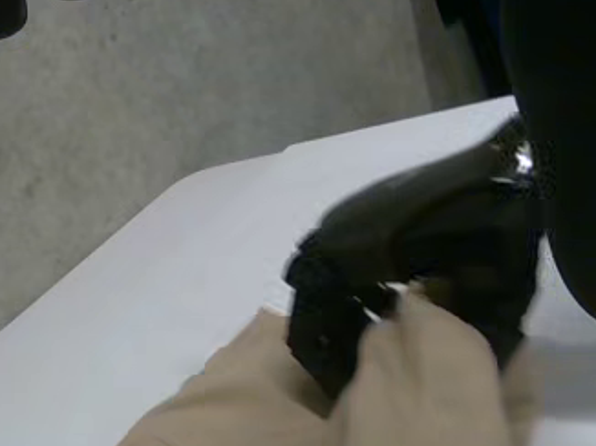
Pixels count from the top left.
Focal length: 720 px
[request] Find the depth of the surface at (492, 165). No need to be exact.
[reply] 11 in
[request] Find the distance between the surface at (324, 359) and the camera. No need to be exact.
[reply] 13 in
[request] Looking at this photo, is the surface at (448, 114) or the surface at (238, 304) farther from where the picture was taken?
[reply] The surface at (448, 114)
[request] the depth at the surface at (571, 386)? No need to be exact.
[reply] 14 in
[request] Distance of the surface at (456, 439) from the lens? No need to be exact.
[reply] 10 in
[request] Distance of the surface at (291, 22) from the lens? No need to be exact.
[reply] 50 in
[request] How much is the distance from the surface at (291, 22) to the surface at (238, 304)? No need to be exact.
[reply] 33 in
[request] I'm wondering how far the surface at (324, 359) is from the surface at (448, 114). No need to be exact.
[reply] 19 in
